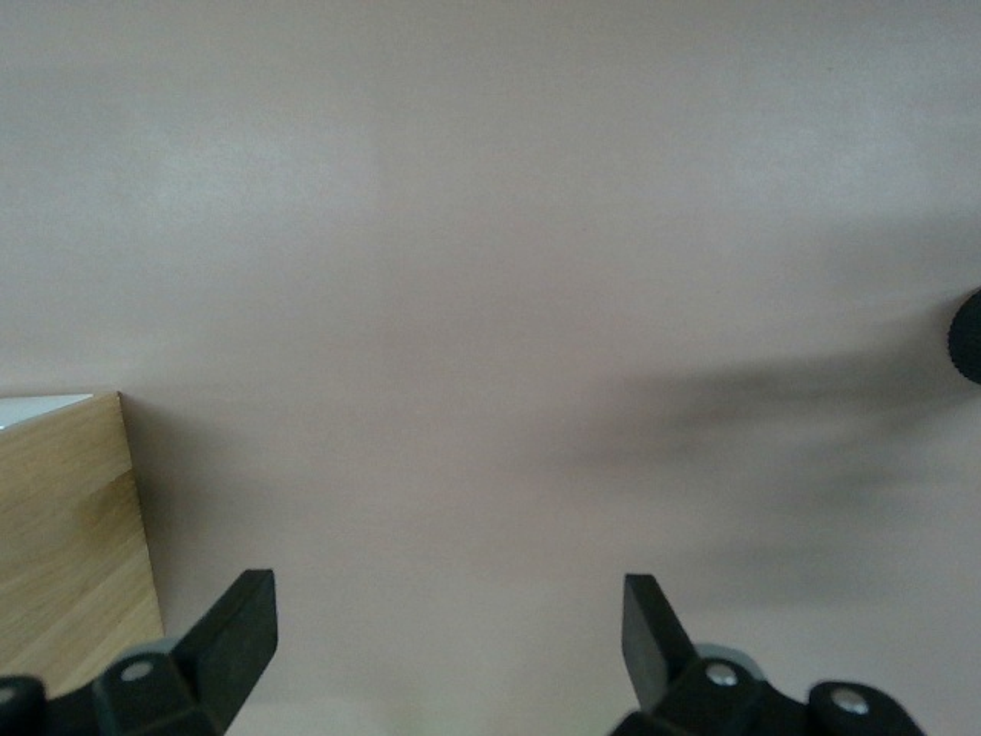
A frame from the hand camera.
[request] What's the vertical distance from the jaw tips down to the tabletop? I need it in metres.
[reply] 0.375m
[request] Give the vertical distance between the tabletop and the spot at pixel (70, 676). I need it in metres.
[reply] 0.106m
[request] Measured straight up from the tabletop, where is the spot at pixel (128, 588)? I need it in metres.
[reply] 0.030m
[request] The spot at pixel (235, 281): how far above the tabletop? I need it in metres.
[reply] 0.000m
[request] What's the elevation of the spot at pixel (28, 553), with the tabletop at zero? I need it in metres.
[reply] 0.123m
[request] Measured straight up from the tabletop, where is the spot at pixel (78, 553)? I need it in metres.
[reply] 0.079m
